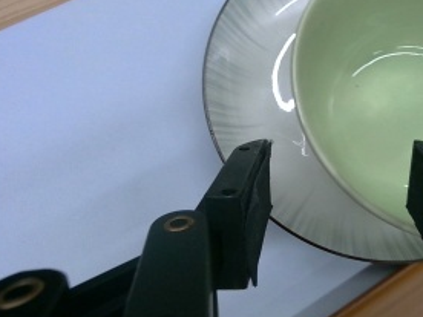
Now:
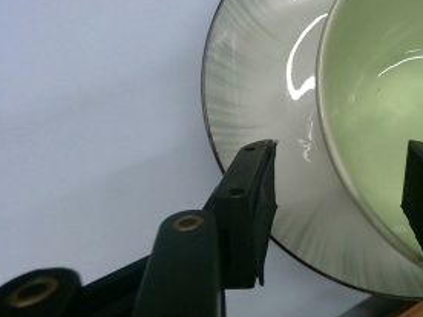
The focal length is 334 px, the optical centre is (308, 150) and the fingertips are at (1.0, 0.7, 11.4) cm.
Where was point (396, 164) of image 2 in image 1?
[378, 151]
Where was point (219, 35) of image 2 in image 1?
[216, 50]
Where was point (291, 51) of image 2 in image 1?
[279, 59]
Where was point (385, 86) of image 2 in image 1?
[362, 83]
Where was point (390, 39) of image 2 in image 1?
[361, 41]
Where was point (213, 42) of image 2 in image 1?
[211, 55]
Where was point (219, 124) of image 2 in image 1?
[220, 124]
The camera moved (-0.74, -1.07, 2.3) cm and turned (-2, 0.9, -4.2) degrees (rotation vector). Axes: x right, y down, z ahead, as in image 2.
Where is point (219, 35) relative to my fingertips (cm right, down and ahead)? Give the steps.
Same point in image 1: (216, 50)
Lens distortion: small
With the camera's turn undone = (216, 50) rotated by (2, -0.9, 4.2) degrees = (217, 30)
Disparity in y = 30 - 35 = -5 px, too small to triangulate
Estimated depth ≈ 14.5 cm
Right of the camera = (x - centre x) × depth / focal length = (219 - 308) × 14.5 / 334 = -3.9 cm
Down from the camera = (y - centre y) × depth / focal length = (35 - 150) × 14.5 / 334 = -5.0 cm
Offset = (right, down, depth) - fingertips = (-3.9, -5.0, 14.5) - (1.0, 0.7, 11.4) = (-4.9, -5.7, 3.1) cm
Would closing now pinch that exact spot? no
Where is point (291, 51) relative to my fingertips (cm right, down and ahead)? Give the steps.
Same point in image 1: (279, 59)
Lens distortion: small, but there's too little parallax to triangulate reliably
Estimated depth ≈ 16.7 cm
Right of the camera = (x - centre x) × depth / focal length = (291 - 308) × 16.7 / 334 = -0.8 cm
Down from the camera = (y - centre y) × depth / focal length = (51 - 150) × 16.7 / 334 = -5.0 cm
Offset = (right, down, depth) - fingertips = (-0.8, -5.0, 16.7) - (1.0, 0.7, 11.4) = (-1.8, -5.7, 5.3) cm
Would closing now pinch that exact spot? no
